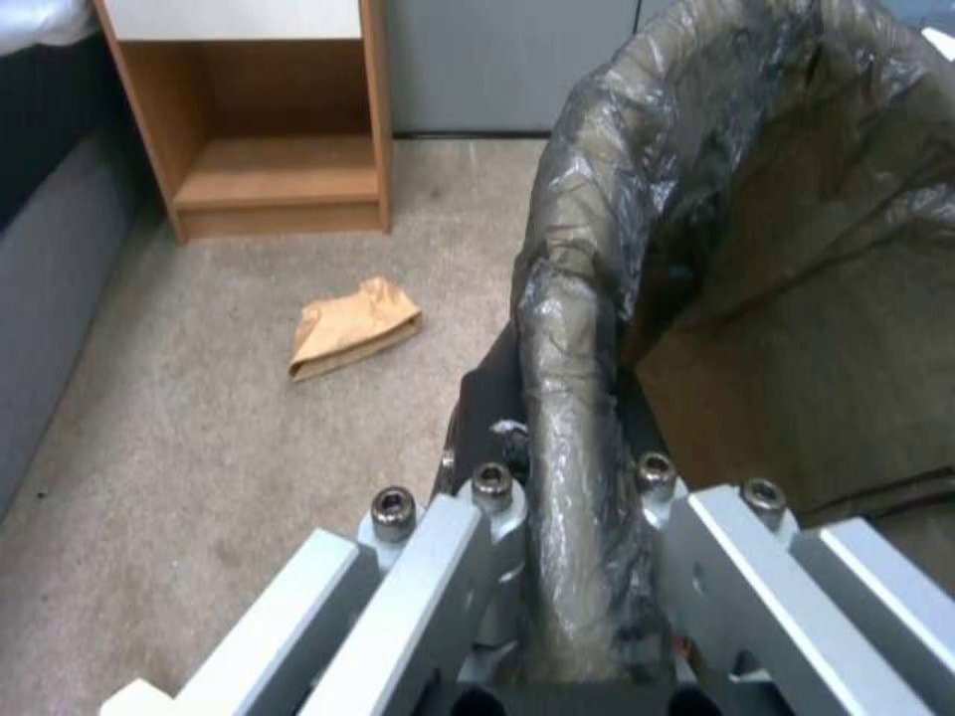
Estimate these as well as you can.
Q: Can you estimate how long the brown paper is?
A: My estimate is 178 millimetres.
